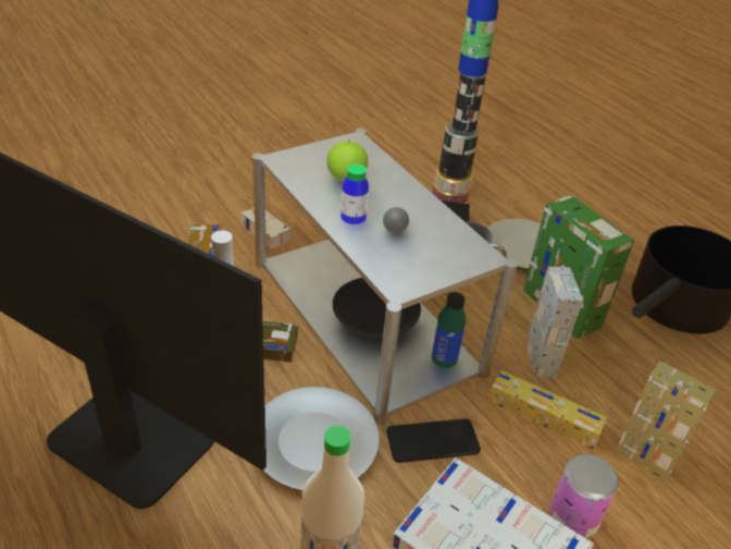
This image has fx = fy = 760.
Prompt: Which one is less deep in the scene, the point at <284, 226> or the phone near <432, 440>? Format: JSON
Response: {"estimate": "phone near <432, 440>"}

Prompt: Give me the range from the camera to the box near <547, 409>. Use m. Format: JSON
Response: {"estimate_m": 1.24}

Prompt: When you look at this picture and think about how far things are from the camera, which would you say is nearer, the point at <473, 168> or the bowl near <368, 309>? Format: JSON
Response: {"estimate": "bowl near <368, 309>"}

